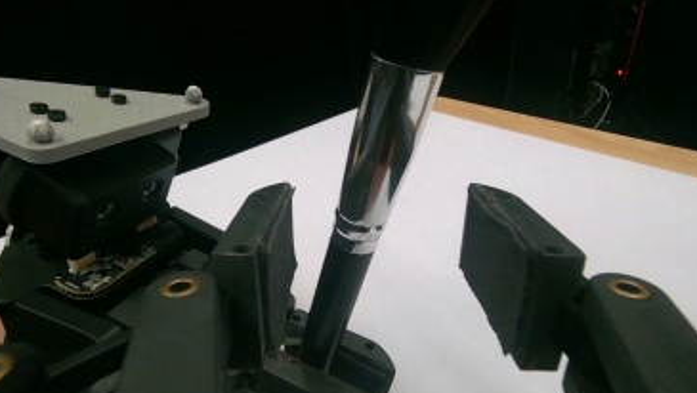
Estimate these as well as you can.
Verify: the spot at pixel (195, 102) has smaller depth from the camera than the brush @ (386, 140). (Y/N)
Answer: N
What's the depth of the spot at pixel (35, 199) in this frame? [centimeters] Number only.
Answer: 12.4
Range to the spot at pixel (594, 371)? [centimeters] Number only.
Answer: 6.5
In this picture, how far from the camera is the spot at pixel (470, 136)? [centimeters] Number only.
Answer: 46.7
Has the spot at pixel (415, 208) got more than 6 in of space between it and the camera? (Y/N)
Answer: Y
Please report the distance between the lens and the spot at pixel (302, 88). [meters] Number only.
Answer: 1.303
